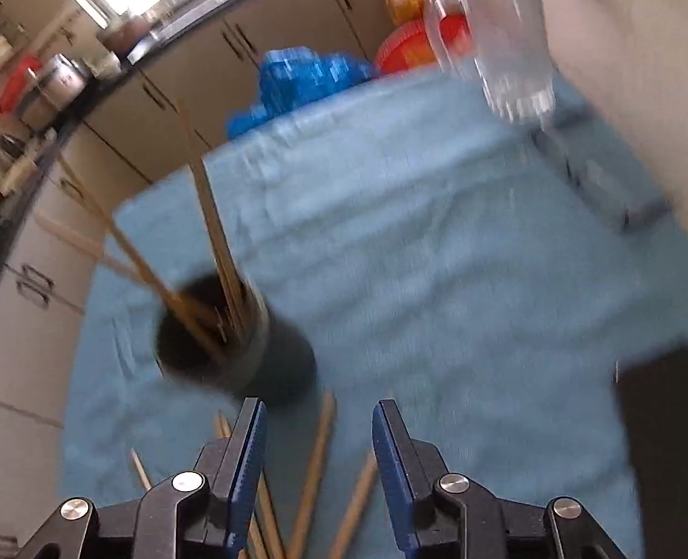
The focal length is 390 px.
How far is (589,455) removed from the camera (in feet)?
0.617

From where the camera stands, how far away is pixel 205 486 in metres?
0.071

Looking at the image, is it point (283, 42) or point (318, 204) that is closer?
point (318, 204)

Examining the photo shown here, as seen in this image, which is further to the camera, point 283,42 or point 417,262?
point 283,42

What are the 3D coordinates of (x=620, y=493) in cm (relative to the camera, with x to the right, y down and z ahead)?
(17.7, 12.7, 16.6)

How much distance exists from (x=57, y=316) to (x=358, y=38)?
135.4 centimetres

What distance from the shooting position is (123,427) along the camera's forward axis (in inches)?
13.19

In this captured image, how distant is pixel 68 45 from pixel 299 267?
197.7 cm

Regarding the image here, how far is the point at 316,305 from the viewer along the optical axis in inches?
12.71

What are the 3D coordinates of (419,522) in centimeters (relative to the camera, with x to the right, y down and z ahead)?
(1.7, 5.0, 6.7)

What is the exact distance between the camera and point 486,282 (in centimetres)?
27.7

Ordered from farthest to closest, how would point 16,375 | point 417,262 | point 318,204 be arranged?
point 16,375
point 318,204
point 417,262

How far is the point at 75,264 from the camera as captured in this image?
1058 millimetres

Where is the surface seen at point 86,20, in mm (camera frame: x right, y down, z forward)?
(-1191, -1294, 1216)

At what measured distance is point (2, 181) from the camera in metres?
1.181

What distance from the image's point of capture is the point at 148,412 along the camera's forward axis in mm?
332

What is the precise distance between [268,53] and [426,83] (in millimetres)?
996

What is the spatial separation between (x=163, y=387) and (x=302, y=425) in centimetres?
16.3

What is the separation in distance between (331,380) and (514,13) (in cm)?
35.5

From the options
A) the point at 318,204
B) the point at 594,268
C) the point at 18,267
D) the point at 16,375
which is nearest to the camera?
the point at 594,268

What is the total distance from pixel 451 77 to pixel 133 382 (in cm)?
51.8

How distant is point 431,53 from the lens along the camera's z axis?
73.1 centimetres

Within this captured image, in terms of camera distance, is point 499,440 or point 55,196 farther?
point 55,196
